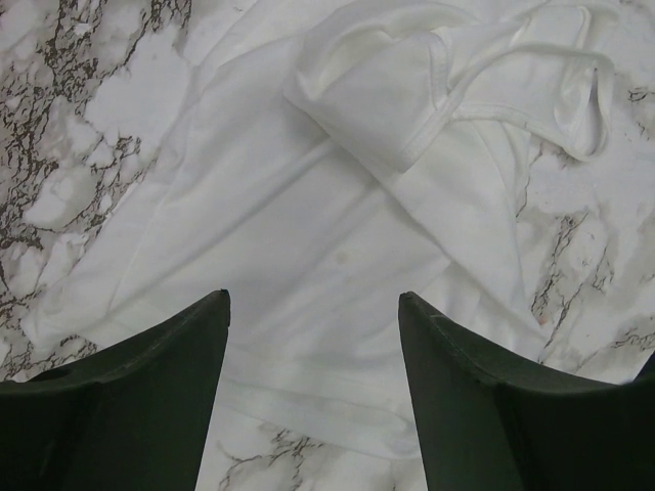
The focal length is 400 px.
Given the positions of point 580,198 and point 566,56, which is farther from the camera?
point 580,198

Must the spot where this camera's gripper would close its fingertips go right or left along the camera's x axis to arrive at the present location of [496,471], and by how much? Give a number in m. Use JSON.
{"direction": "right", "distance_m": 0.035}

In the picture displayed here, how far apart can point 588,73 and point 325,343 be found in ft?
0.731

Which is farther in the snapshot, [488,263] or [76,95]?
[488,263]

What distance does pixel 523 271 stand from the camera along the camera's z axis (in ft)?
0.829

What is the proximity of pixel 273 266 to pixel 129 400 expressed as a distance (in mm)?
151

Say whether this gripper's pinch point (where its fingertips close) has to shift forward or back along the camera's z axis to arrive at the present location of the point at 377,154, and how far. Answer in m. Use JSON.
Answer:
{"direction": "forward", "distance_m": 0.049}

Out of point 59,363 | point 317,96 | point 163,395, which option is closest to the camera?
point 163,395

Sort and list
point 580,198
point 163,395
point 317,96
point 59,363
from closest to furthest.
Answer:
1. point 163,395
2. point 317,96
3. point 59,363
4. point 580,198

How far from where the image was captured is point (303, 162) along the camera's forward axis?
21.6cm

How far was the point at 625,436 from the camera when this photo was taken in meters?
0.042

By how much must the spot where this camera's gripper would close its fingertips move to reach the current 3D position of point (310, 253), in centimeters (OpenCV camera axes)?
(-0.5, -1.7, 7.8)

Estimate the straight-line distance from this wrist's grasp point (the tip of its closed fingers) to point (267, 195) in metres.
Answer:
0.088

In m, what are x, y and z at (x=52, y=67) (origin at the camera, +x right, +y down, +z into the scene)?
(-0.136, -0.090, 0.195)

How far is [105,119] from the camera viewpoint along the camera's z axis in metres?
0.202

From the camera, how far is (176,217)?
0.213m

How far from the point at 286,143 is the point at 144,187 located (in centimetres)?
7.8

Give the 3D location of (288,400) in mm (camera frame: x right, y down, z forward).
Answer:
(-25, 89, 238)

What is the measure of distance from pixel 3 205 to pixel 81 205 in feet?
0.118

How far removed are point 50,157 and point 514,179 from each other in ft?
0.804

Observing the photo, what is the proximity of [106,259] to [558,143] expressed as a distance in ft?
0.875

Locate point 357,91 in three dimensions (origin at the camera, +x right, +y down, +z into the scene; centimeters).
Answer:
(1.2, -7.2, 18.0)

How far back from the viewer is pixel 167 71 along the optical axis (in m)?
0.203

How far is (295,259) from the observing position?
0.226m

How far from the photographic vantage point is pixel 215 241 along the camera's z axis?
21.8 centimetres

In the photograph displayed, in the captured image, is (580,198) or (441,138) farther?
(580,198)

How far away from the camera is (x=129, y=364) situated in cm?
8.1
